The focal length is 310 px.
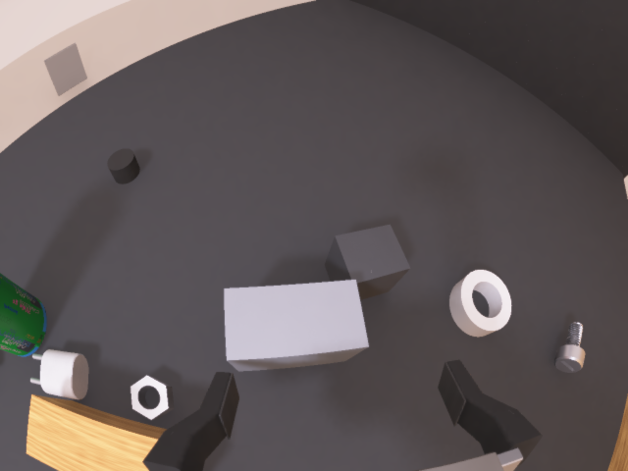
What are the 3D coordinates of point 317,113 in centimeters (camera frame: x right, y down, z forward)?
(0.4, -14.1, 33.7)

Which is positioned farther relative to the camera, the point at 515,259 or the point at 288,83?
the point at 288,83

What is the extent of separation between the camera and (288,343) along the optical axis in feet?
0.494

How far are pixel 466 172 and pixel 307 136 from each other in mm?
185

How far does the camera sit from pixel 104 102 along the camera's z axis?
317 mm

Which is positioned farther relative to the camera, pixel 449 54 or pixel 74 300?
pixel 449 54

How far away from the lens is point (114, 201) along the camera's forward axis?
0.244 m

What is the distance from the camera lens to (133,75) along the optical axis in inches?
13.90

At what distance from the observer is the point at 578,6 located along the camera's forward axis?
1.013 ft

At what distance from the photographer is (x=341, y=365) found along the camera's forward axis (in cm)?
20.1

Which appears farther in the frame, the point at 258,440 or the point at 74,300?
the point at 74,300

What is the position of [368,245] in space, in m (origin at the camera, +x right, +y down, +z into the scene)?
(0.036, 0.007, 0.202)

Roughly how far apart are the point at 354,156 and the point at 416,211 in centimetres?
8.4

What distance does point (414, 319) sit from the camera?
8.86 inches

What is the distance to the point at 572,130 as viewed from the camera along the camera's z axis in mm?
467

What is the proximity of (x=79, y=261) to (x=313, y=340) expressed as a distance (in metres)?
0.209

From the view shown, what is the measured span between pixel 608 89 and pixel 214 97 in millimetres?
724
